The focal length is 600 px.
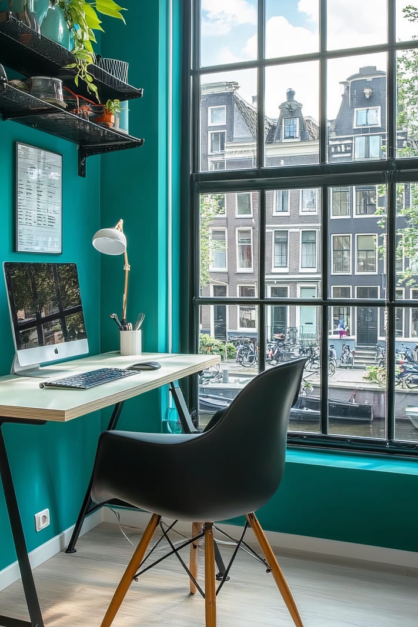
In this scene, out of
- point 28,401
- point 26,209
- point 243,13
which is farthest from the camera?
point 243,13

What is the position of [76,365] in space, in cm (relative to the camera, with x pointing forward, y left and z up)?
(246, 54, -21)

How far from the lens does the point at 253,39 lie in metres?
2.87

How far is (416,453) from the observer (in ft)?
8.63

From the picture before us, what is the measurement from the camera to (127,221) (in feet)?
9.57

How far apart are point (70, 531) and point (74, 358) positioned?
770 millimetres

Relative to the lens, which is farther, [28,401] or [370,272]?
[370,272]

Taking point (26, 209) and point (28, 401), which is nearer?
point (28, 401)

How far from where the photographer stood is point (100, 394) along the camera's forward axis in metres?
1.81

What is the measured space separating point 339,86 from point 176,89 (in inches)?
32.1

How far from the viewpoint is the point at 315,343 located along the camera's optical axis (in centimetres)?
279

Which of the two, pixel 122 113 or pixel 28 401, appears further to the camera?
pixel 122 113

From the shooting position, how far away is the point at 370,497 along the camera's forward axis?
254 centimetres

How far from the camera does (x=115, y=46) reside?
291 cm

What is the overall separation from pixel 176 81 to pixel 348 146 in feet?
3.09

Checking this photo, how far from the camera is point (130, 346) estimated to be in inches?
109

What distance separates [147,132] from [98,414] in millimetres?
1386

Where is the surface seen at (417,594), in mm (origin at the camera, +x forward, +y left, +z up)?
(2290, -783, -1052)

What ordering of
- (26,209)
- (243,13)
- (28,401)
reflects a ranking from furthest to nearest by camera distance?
1. (243,13)
2. (26,209)
3. (28,401)

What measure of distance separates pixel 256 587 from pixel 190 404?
37.6 inches

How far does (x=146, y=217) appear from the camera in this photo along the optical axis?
287 cm

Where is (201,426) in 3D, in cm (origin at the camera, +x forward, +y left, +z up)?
(302, 4, -56)

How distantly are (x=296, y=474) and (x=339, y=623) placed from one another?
2.22 ft
